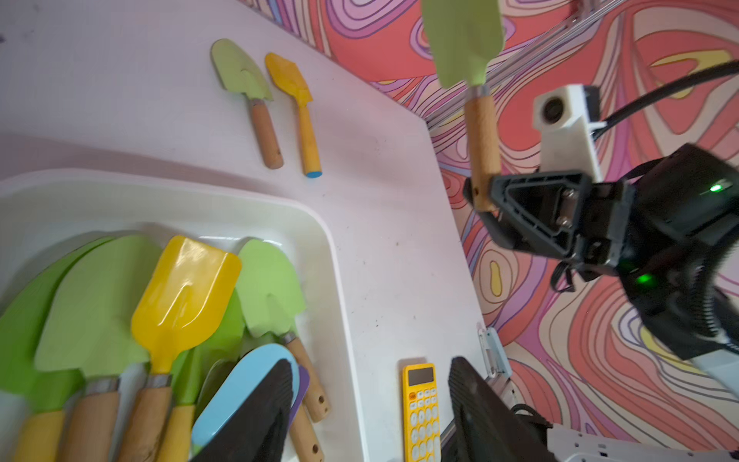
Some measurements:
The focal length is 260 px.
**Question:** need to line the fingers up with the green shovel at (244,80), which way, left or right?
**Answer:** left

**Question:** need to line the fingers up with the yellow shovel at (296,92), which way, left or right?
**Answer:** left

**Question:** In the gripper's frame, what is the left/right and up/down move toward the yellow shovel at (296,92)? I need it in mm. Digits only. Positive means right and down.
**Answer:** [-113, -83]

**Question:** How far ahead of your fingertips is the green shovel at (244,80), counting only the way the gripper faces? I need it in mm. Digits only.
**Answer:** 331

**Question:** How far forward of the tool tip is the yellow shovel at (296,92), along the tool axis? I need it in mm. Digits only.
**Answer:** 380

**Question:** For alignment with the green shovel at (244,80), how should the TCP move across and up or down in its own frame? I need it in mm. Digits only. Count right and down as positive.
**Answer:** [-169, -97]

